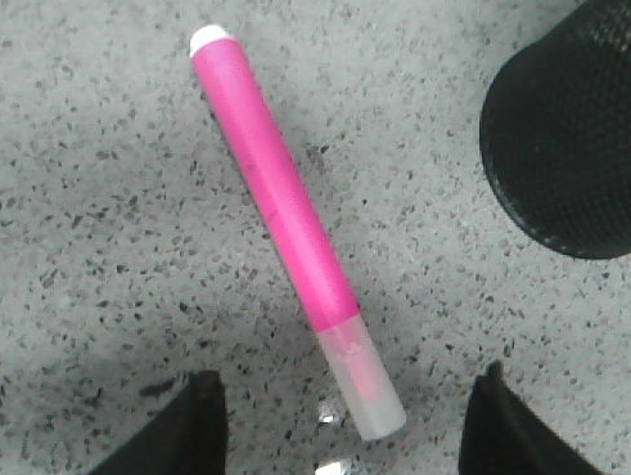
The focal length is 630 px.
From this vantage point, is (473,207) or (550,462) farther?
(473,207)

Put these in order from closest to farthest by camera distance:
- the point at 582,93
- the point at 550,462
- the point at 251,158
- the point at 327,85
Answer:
the point at 550,462, the point at 582,93, the point at 251,158, the point at 327,85

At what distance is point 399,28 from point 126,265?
0.396ft

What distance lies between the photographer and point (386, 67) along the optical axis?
217mm

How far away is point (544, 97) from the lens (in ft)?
0.612

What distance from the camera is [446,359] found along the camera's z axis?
206mm

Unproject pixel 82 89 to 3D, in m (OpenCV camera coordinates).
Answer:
(-0.069, -0.044, 0.196)

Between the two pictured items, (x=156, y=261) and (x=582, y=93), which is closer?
(x=582, y=93)

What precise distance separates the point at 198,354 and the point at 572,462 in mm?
128

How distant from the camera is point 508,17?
23.0cm

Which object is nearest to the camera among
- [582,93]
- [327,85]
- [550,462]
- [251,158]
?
[550,462]

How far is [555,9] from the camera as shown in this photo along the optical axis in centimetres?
23.4

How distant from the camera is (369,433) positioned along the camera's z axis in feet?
0.619

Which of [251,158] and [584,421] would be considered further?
[584,421]

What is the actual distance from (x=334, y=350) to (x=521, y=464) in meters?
0.107

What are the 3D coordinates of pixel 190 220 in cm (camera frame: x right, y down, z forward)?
(-3.8, -0.5, 19.6)

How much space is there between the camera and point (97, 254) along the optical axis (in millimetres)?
189

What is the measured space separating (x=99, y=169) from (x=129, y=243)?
0.94 inches

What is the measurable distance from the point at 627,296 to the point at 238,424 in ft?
0.468

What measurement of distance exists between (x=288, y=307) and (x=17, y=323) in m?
0.076

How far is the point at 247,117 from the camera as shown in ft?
0.624

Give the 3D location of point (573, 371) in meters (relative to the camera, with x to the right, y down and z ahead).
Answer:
(0.089, 0.046, 0.214)

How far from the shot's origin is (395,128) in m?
0.214
